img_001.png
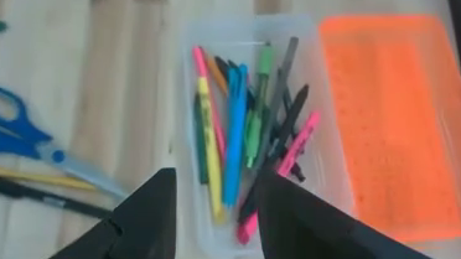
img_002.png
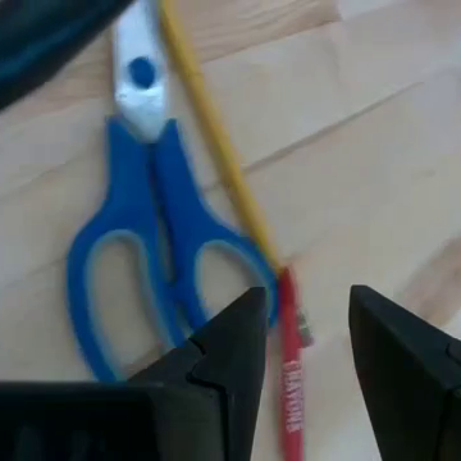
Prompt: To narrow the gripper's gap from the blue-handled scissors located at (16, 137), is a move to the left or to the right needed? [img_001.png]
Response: left

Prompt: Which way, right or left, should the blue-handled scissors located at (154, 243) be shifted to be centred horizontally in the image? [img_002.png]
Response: right

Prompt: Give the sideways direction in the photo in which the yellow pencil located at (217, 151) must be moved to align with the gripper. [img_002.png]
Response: right

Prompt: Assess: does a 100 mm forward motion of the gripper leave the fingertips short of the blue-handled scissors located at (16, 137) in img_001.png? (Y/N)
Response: Y

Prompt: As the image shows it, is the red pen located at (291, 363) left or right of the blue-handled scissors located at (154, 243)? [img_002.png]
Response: right

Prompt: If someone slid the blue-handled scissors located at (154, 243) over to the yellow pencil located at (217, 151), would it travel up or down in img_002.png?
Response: up

